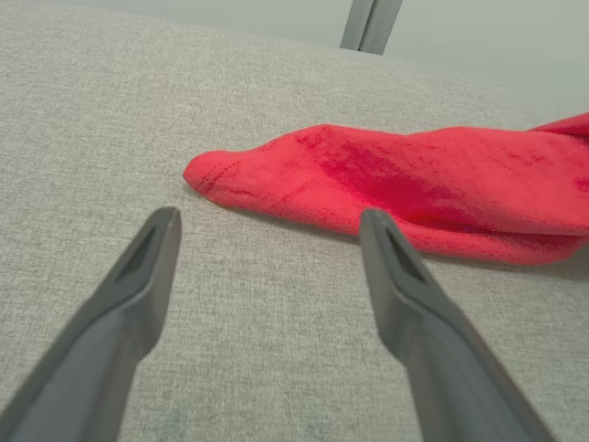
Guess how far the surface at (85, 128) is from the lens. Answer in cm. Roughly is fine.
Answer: 24 cm
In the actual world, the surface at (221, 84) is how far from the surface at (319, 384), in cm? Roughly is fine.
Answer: 21 cm
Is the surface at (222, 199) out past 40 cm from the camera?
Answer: no
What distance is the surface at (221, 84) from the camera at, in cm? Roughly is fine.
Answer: 30 cm
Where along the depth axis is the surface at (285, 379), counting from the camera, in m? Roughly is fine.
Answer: 0.17 m
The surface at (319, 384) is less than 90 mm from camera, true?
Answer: no
